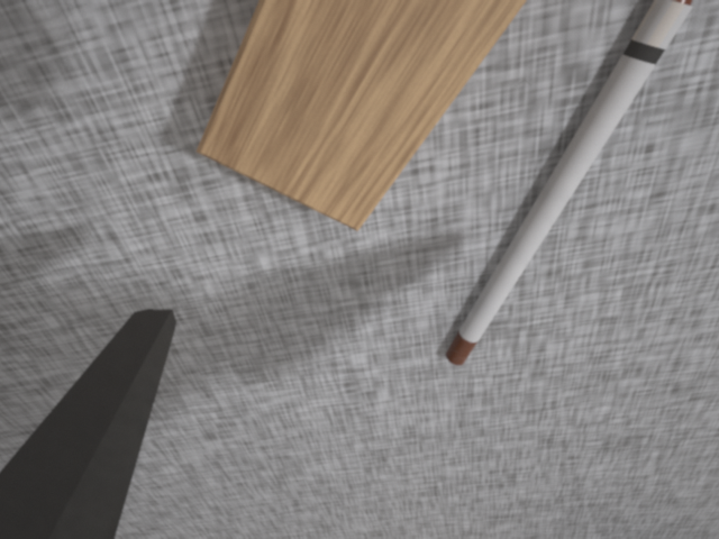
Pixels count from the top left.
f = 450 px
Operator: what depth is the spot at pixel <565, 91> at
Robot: 12.3 centimetres
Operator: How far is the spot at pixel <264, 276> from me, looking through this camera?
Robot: 15.1 centimetres
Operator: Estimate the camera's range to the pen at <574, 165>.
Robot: 12.8 centimetres
